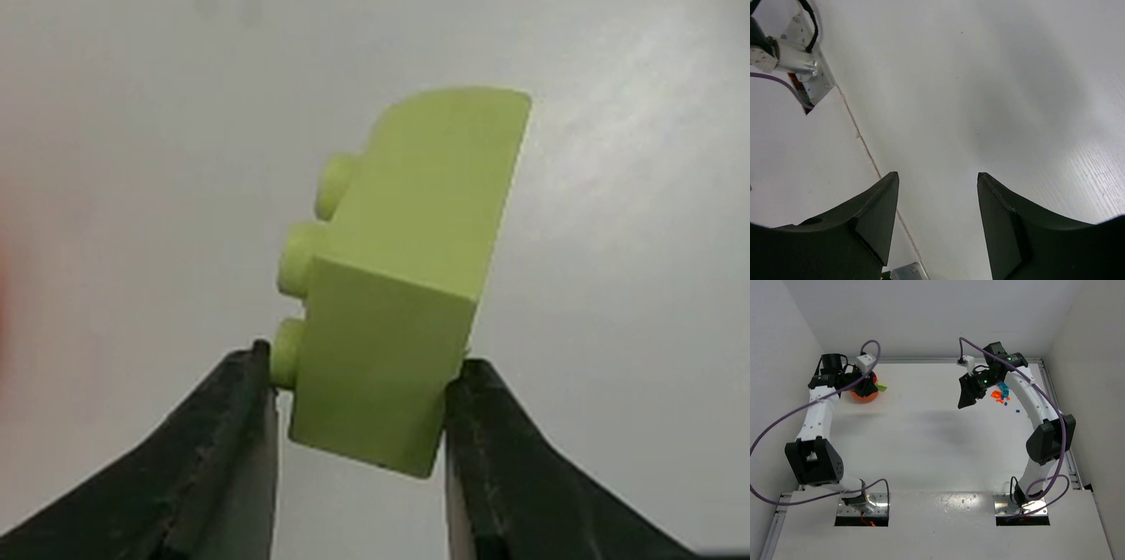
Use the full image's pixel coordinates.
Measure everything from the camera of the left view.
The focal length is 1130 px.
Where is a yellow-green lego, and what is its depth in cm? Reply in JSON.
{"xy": [404, 271], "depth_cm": 13.2}
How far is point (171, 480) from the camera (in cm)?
9.8
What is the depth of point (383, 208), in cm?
14.1
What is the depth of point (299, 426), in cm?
14.5
